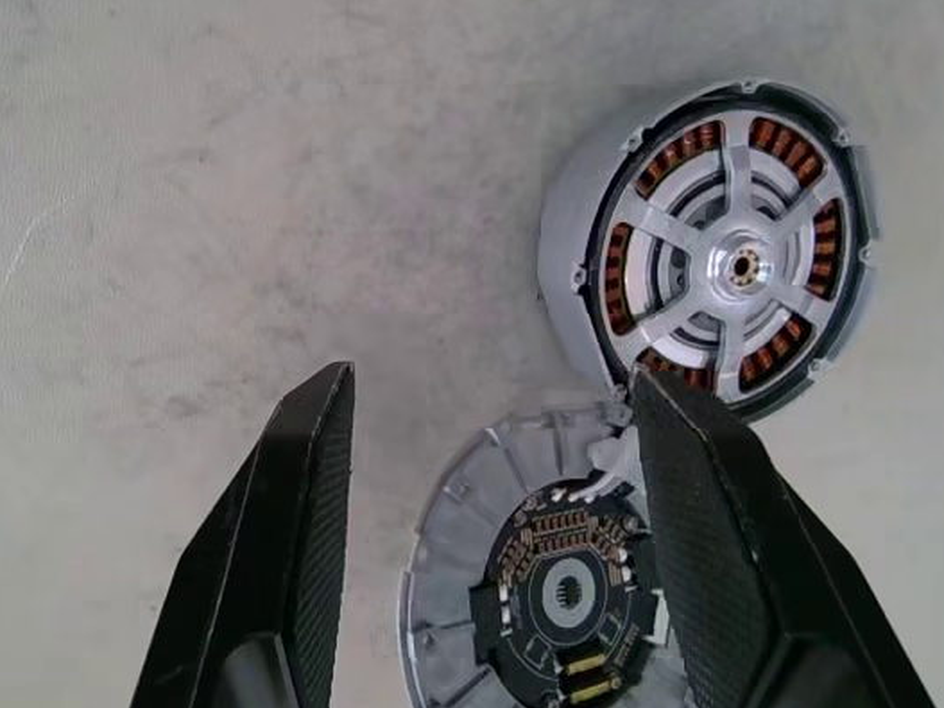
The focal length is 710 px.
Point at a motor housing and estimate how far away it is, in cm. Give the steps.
Location: (722, 251)
Opposite edges: (548, 194), (866, 279)
Span in pixels = sqrt((866 - 548)^2 + (279 - 194)^2) = 329 px
Physical span ≈ 8.2 cm
Distance = focal length * physical span / span in pixels = 710 * 8.2 / 329 = 17.7 cm
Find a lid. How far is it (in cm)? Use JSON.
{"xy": [543, 570], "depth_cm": 14.3}
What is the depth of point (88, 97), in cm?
14.4
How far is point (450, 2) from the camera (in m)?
0.165
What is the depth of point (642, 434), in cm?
10.1
